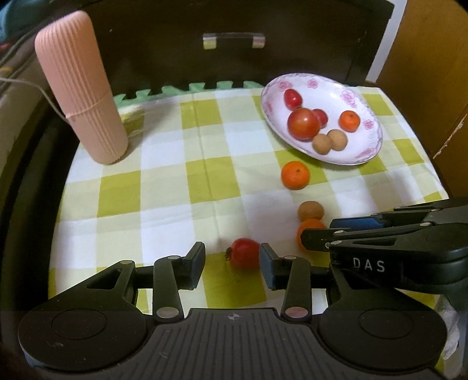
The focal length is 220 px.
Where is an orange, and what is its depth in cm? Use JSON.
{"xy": [294, 173], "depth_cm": 23.4}
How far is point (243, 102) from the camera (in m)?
0.315
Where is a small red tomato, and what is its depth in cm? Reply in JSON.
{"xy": [242, 253], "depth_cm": 18.9}
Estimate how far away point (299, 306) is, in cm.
6.4
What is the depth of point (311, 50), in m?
0.294
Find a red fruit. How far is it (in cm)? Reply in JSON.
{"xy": [321, 114], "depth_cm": 27.1}
